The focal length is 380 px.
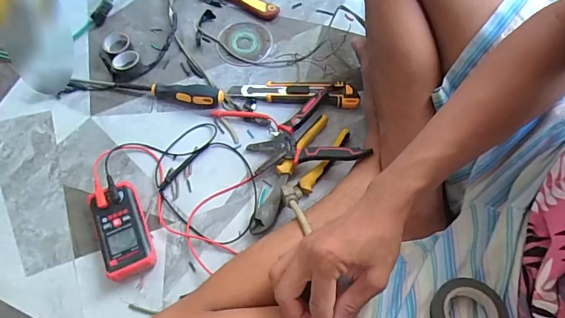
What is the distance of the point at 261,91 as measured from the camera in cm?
59.1

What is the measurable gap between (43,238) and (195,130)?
0.816 ft

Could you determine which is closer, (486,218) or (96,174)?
(486,218)

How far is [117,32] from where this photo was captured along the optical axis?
0.645 meters

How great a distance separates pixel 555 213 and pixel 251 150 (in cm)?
36.5

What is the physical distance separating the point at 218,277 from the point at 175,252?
13.0 cm

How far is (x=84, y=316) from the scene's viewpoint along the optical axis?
0.476 meters

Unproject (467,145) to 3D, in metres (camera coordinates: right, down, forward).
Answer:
(0.168, -0.013, 0.350)

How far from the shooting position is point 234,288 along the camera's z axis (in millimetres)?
381

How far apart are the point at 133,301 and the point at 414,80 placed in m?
0.433

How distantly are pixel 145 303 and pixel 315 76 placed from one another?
0.408 m

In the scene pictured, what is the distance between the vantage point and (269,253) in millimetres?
403

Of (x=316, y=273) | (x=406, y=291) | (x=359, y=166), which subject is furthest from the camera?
(x=359, y=166)

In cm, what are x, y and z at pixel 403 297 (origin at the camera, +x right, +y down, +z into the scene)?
(11.3, 12.9, 35.9)

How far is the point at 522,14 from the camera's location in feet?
1.357

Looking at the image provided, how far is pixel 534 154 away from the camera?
1.304 feet

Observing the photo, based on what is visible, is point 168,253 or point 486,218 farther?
point 168,253

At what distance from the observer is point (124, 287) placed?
0.487 m

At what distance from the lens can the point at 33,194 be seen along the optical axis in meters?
0.538

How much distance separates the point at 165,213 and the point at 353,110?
1.022 feet

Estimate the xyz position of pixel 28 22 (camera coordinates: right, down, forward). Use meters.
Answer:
(-0.429, -0.231, 0.649)

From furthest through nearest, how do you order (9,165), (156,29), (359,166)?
(156,29)
(9,165)
(359,166)

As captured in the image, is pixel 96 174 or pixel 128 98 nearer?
pixel 96 174
